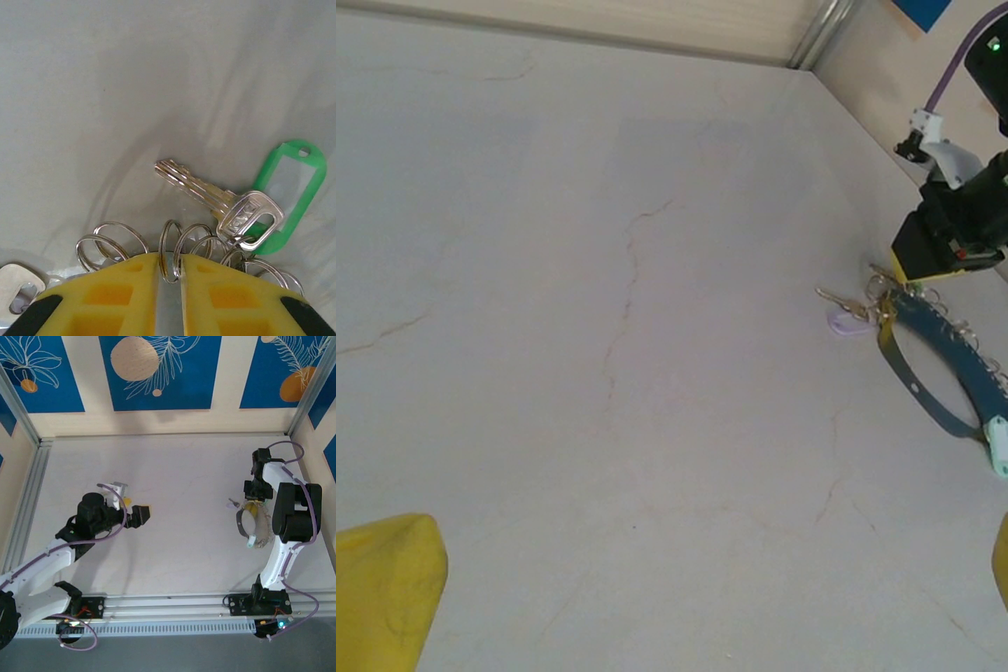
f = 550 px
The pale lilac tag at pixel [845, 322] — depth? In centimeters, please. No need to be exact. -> 46 centimetres
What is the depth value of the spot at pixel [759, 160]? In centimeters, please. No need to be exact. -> 56 centimetres
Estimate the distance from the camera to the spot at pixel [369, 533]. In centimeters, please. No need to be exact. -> 9 centimetres
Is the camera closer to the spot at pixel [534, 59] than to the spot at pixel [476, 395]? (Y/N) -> N
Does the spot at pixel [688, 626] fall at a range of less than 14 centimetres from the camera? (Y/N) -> N
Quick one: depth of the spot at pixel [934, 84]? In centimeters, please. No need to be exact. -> 69 centimetres
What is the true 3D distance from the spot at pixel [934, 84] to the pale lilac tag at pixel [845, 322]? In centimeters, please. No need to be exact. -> 43 centimetres
